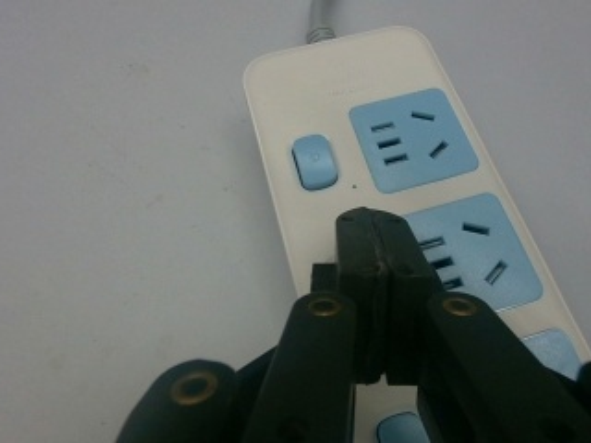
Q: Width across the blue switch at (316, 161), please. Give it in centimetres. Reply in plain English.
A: To fit around the blue switch at (316, 161), the fingers should spread 1.1 cm.
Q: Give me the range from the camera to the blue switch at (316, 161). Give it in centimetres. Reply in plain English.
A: From the lens, the blue switch at (316, 161) is about 12.5 cm away.
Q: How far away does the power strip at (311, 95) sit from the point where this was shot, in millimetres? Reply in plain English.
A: The power strip at (311, 95) is at a depth of 138 mm.
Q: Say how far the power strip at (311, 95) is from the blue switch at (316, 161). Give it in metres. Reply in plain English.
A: The real-world distance between the power strip at (311, 95) and the blue switch at (316, 161) is approximately 0.028 m.
